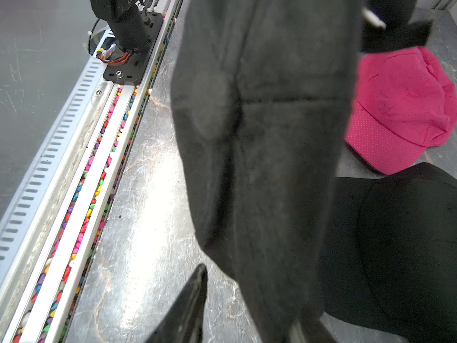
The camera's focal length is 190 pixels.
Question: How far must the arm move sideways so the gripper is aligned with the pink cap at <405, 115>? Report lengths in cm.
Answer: right by 27.3cm

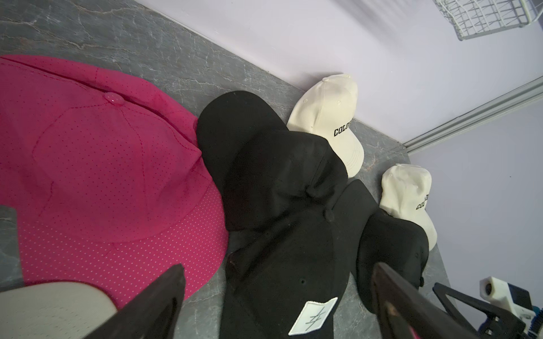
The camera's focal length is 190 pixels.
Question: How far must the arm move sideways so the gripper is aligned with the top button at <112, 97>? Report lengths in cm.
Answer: left by 16.2cm

